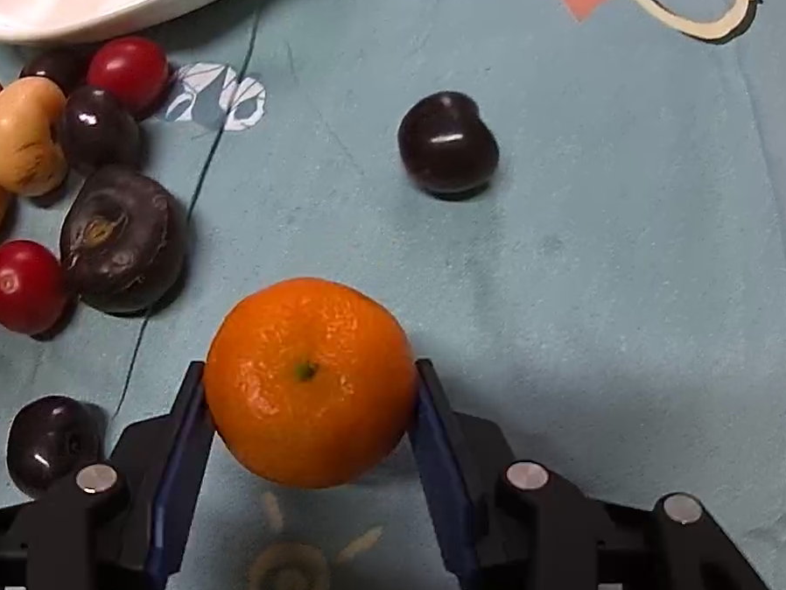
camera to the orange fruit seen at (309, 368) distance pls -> about 9.5 centimetres
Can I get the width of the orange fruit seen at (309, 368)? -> about 4.1 centimetres
